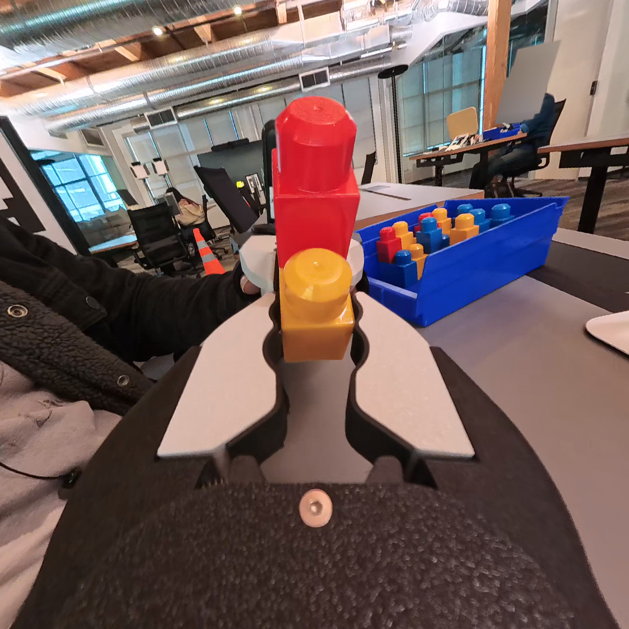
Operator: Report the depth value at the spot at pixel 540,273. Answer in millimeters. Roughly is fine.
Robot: 430 millimeters
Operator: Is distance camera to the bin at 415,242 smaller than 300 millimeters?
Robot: no
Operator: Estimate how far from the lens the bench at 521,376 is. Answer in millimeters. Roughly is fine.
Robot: 261 millimeters
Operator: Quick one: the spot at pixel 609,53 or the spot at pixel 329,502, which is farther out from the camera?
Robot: the spot at pixel 609,53
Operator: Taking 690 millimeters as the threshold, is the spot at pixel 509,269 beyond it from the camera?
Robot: no
